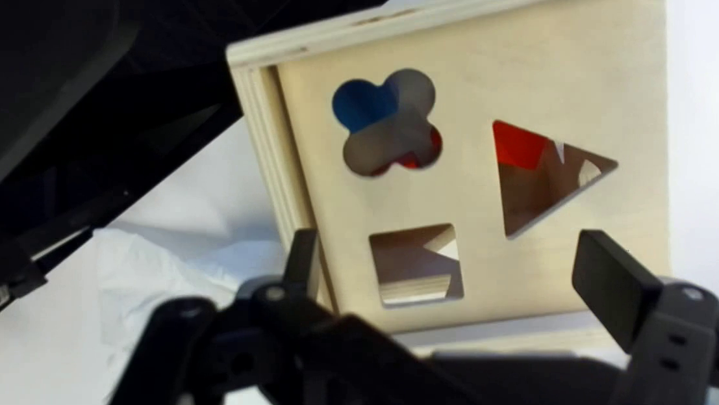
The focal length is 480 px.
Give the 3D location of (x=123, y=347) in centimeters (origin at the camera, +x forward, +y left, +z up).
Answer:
(38.1, 18.8, -11.5)

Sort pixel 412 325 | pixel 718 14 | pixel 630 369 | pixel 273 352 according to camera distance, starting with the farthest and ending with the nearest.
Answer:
pixel 718 14
pixel 412 325
pixel 273 352
pixel 630 369

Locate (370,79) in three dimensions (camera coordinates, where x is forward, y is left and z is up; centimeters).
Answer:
(17.4, -0.4, 4.5)

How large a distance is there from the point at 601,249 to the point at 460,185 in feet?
0.20

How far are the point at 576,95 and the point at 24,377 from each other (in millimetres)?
472

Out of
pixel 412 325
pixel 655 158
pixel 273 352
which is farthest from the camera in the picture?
pixel 412 325

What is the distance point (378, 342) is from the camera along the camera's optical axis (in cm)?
9.1

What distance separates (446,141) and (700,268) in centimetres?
26.1

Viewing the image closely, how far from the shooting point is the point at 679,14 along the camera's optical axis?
281mm

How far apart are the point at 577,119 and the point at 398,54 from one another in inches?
2.72

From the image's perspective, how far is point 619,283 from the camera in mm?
133

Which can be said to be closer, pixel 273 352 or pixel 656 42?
pixel 273 352

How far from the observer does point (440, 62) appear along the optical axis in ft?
0.56

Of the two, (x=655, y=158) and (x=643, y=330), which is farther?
(x=655, y=158)

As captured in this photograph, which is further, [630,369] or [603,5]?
[603,5]

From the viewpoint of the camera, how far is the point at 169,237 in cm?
35.1

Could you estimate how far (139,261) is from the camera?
0.36m

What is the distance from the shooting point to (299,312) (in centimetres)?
10.8

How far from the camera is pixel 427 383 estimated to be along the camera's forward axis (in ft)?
0.26

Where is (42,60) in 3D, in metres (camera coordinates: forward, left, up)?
(0.161, 0.108, 0.048)

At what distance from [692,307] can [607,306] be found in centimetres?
3.0

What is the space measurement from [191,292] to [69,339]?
12.6 cm

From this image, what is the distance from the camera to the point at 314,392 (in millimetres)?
98
